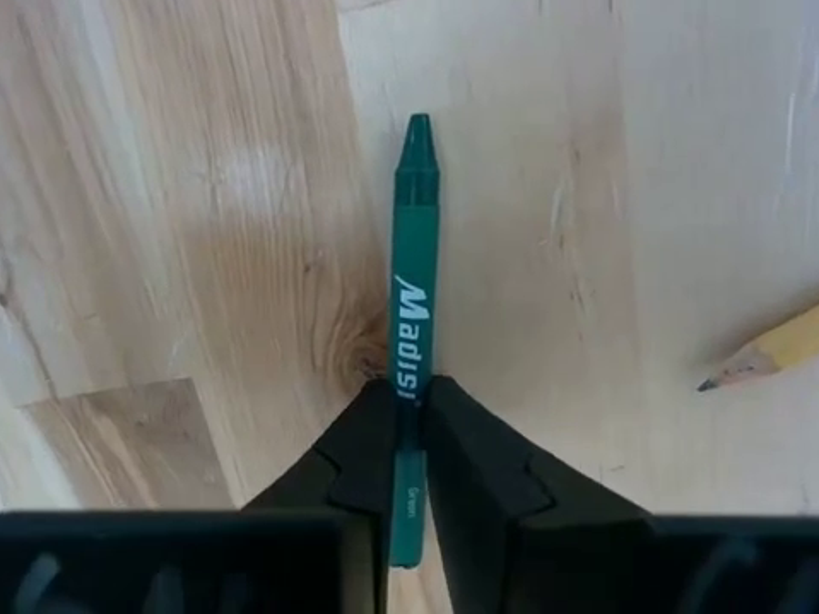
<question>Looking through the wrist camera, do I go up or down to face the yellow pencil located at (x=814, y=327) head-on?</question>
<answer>up</answer>
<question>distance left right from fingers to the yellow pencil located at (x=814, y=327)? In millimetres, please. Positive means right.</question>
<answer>63</answer>
